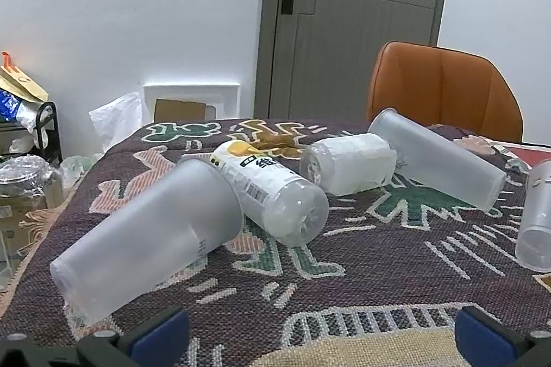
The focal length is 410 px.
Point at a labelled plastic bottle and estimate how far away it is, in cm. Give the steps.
Position in the image: (287, 204)
Opposite edges: (250, 218), (283, 166)
Size in pixels = √((283 - 250)² + (218 - 166)²) = 62 px
Real size ≈ 5.6 cm
Depth = focal length · real size / size in pixels = 410 · 5.6 / 62 = 37.0 cm
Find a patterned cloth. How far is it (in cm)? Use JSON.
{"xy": [335, 327], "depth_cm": 28.6}
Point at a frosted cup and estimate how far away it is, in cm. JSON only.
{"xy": [187, 214], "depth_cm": 29.5}
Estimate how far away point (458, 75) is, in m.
1.001
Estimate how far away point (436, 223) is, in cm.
43.6
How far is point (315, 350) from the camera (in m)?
0.263
